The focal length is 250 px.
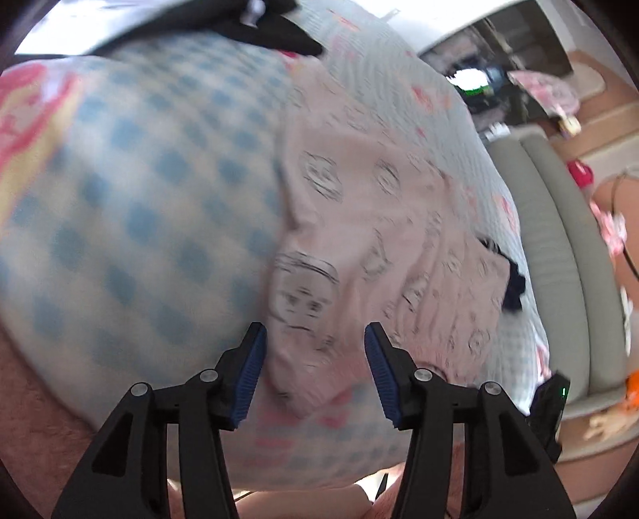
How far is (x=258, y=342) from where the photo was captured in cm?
10.0

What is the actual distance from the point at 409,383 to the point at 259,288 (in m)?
0.088

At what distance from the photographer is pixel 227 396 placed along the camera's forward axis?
2.67 inches

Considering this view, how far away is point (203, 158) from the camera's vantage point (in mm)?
127

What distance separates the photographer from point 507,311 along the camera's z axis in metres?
0.423

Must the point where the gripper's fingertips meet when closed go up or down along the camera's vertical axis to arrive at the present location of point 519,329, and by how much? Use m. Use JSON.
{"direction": "down", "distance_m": 0.112}

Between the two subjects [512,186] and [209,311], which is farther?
[512,186]

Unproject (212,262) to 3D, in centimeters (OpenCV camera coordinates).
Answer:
(-5.1, -0.2, 11.6)

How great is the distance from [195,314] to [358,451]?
0.154 metres

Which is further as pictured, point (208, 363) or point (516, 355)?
point (516, 355)

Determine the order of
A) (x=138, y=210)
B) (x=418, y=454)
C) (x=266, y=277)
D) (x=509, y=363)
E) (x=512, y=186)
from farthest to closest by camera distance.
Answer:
(x=512, y=186)
(x=509, y=363)
(x=266, y=277)
(x=138, y=210)
(x=418, y=454)

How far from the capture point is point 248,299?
0.405 ft

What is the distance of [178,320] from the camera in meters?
0.100

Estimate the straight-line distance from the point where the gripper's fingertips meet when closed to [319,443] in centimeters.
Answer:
8.1

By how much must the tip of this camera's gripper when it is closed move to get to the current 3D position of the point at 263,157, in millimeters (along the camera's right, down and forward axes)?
(-34, -109, 25)

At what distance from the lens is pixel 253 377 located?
8.8 cm

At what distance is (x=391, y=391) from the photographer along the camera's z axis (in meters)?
0.075

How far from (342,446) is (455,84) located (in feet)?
7.792

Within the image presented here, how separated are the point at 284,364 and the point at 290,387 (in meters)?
0.014

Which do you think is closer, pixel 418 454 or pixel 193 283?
pixel 418 454

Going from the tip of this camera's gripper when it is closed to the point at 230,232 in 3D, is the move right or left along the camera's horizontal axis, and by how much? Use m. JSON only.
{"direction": "left", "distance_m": 0.044}

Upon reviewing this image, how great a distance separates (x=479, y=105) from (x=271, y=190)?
2.288 metres

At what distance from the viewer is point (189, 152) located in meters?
0.122

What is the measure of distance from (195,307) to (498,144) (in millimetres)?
1696

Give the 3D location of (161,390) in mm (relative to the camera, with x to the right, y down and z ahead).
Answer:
(-51, 42, 64)

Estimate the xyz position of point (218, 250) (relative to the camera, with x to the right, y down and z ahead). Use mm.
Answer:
(-49, -9, 120)

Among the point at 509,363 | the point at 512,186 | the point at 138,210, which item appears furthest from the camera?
the point at 512,186
